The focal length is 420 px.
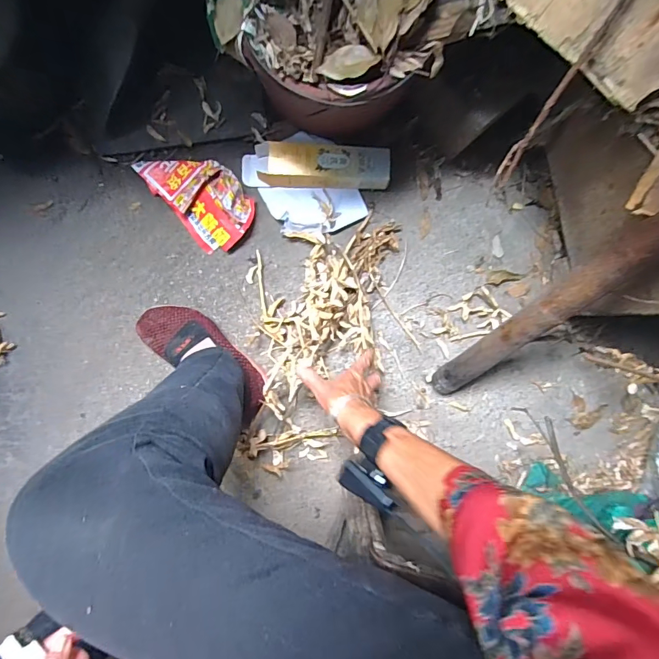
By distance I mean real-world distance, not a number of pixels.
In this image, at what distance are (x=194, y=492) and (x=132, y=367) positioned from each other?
1.511ft

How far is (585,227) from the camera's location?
632mm

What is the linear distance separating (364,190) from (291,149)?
13.6 centimetres

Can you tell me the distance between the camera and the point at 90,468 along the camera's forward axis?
0.917ft

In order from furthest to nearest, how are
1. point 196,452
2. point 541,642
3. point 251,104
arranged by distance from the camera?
point 251,104 → point 196,452 → point 541,642

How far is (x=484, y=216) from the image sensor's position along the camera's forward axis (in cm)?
72.3

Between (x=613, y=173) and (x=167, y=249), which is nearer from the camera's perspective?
(x=613, y=173)

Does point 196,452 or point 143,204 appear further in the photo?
point 143,204

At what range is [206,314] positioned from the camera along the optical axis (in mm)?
706

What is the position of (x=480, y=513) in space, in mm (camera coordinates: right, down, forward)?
(113, 137, 317)

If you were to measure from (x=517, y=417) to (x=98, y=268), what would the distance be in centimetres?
75.0

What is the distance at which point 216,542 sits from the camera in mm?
277

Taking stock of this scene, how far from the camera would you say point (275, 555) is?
0.286 meters

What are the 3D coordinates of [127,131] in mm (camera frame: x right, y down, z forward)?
(-322, -315, 672)

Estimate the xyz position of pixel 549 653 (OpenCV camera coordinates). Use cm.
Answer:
(11.9, 17.5, 23.0)

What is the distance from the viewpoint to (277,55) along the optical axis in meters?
0.452

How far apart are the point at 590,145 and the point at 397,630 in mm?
588

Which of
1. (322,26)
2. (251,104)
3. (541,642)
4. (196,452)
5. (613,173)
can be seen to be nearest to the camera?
(541,642)

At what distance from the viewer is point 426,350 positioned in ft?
2.375

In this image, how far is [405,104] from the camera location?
668mm

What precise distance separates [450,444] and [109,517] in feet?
1.933

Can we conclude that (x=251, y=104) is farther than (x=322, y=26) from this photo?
Yes

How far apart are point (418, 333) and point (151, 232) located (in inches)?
18.75
